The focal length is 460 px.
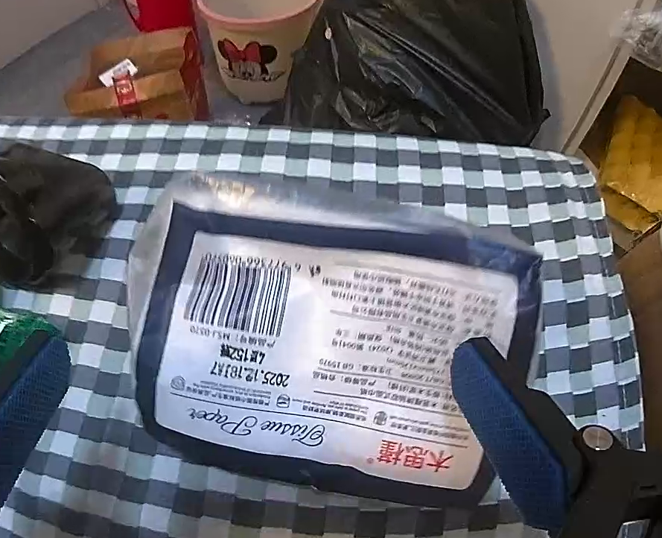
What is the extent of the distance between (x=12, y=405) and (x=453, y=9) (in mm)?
622

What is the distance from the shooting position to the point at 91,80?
1.983ft

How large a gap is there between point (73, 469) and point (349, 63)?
62.8cm

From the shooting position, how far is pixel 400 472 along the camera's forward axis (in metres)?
0.125

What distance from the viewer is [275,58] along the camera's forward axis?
78.0 centimetres

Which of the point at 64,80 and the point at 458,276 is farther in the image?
the point at 64,80

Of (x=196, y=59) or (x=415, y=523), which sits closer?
(x=415, y=523)

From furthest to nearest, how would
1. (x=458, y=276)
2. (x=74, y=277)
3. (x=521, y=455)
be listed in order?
(x=74, y=277)
(x=458, y=276)
(x=521, y=455)

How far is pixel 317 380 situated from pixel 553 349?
99 millimetres

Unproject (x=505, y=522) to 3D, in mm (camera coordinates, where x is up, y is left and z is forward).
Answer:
(-91, -64, 138)

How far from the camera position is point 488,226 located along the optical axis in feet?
0.627

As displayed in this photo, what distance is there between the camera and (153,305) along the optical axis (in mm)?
137

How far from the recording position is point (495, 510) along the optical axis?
14.0 centimetres

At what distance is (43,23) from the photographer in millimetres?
967

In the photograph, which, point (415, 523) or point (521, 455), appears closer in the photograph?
point (521, 455)

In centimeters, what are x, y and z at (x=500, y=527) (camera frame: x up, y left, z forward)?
(-9.2, -6.3, 13.7)

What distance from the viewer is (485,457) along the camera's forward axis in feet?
0.389

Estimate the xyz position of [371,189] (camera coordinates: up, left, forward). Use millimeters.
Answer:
(34, -18, 197)

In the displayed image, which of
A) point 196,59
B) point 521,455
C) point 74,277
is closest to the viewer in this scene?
point 521,455

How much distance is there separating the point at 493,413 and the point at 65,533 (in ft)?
0.477

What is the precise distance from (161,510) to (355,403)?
0.252 ft

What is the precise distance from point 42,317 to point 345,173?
0.477 ft

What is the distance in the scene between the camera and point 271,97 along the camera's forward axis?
34.49 inches
